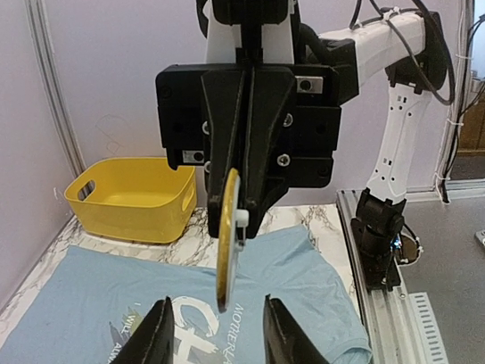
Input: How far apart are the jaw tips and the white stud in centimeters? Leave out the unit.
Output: 4
